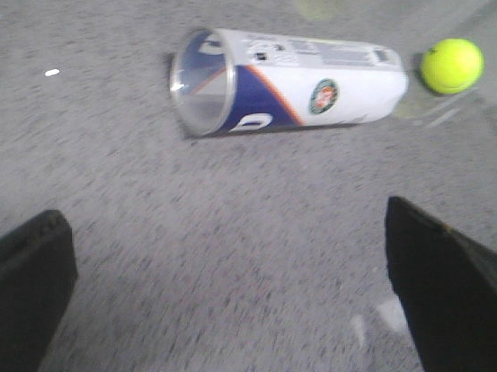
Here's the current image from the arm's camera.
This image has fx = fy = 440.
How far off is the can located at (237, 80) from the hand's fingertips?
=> ~7.2 in
